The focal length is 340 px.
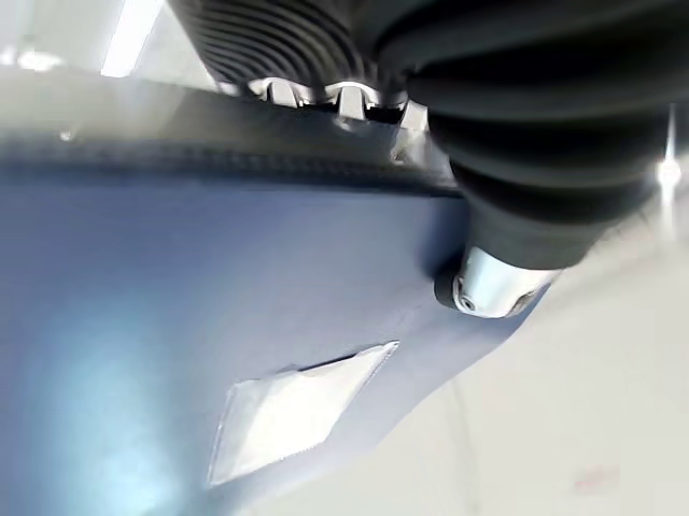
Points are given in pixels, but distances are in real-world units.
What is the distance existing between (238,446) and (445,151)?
0.143 m

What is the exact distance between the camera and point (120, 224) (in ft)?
0.206

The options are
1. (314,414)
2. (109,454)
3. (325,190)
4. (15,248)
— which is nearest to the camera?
(15,248)

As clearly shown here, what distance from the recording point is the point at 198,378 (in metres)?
0.105

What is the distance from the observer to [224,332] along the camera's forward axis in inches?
3.82

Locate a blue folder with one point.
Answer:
[215,323]

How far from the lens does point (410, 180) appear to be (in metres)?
0.090

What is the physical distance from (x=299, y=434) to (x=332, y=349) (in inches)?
2.76

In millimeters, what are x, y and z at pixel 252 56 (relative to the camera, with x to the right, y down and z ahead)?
(-26, -57, 89)

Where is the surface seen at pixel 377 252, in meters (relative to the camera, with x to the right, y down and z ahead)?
(0.008, -0.007, 0.102)

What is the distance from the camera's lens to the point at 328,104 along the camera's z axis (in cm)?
9.6

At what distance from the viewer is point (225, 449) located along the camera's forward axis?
0.144 meters

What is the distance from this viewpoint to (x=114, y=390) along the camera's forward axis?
0.092 m

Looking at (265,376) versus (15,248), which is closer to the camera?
(15,248)

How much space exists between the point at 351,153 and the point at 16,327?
0.079m

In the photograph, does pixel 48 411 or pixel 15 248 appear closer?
pixel 15 248

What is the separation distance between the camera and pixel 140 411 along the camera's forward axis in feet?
0.338

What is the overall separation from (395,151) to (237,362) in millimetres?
80
